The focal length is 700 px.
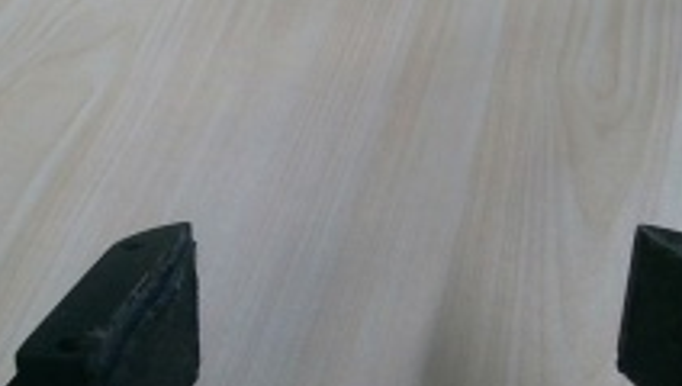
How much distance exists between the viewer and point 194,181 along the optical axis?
0.676 ft

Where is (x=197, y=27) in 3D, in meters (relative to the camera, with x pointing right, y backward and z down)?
(-0.050, -0.248, -0.058)

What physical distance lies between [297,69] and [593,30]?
0.102 m

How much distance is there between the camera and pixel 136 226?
0.646 feet

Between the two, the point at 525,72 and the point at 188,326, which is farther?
the point at 525,72

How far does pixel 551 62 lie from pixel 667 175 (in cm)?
5.4

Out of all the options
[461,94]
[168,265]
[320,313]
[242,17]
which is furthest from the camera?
[242,17]

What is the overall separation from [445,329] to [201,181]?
0.083 m

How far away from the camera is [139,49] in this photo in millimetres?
242

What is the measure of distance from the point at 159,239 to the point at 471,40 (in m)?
0.170

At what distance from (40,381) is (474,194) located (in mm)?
149

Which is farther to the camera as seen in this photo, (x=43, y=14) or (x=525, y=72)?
(x=43, y=14)

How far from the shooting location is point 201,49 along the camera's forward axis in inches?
9.48

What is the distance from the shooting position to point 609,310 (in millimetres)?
176

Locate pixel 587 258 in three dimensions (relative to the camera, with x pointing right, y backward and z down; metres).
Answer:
(0.066, -0.185, 0.018)

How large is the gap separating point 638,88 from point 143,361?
19.3 cm

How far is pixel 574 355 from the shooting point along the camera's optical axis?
16.9 centimetres

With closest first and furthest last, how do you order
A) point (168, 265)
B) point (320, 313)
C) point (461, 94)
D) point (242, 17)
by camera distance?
point (168, 265) < point (320, 313) < point (461, 94) < point (242, 17)

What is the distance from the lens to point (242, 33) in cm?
24.5

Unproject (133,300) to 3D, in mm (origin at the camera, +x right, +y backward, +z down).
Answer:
(-24, -80, 12)

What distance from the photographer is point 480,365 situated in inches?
6.63

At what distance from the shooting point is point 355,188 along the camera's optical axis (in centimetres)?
20.3

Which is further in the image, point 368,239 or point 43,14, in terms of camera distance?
point 43,14
